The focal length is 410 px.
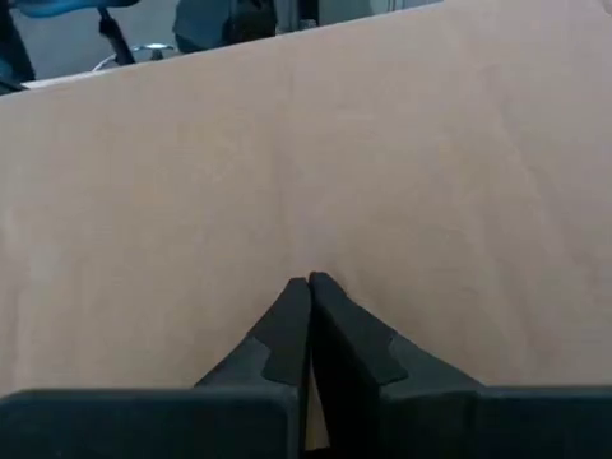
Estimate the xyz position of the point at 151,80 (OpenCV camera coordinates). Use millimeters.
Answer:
(-64, -61, 164)

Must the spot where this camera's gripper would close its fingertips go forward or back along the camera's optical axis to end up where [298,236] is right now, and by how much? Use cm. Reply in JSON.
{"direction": "forward", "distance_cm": 2.8}

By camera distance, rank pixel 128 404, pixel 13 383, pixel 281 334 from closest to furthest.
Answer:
pixel 128 404 < pixel 281 334 < pixel 13 383

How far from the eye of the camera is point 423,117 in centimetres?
15.1

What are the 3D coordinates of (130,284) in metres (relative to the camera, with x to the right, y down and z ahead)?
(-0.058, 0.018, 0.132)

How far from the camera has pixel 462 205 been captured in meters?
0.137

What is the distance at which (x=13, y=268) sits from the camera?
0.138 meters

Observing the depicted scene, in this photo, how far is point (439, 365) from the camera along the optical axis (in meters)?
0.065

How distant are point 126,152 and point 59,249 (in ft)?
0.145

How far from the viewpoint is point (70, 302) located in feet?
0.427

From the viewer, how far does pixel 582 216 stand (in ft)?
0.433

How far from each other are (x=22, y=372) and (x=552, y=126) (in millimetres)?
189

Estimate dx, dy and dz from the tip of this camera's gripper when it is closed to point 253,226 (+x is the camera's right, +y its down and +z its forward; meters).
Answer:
(-0.020, -0.020, 0.031)

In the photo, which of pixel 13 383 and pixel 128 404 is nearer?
pixel 128 404

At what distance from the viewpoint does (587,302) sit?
0.400 feet

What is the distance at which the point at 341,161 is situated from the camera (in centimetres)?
14.7

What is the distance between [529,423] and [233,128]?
0.139 m

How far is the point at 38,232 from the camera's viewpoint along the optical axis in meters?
0.145

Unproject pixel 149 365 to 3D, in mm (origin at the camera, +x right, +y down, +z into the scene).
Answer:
(-47, 41, 120)

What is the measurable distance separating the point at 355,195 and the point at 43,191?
4.67 inches

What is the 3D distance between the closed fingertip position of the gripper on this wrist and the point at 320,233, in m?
0.033

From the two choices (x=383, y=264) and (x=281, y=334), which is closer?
(x=281, y=334)

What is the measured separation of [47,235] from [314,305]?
11.2 centimetres

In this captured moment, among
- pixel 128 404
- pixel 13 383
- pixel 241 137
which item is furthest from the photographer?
pixel 241 137

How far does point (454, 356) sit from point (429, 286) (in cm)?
2.1

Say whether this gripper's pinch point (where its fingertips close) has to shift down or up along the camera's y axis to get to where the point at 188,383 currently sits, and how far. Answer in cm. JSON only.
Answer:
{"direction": "down", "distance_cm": 2.5}

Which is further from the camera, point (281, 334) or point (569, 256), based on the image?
point (569, 256)
